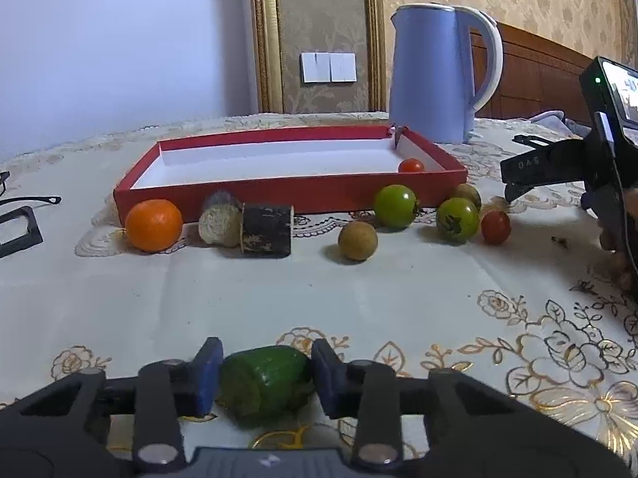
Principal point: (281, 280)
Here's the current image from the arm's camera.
Along the camera axes (x forward, y right, z up), how far is the dark cylinder from the camera in each direction? Give signed values in centimetres. -> (24.1, -0.2, 1.2)
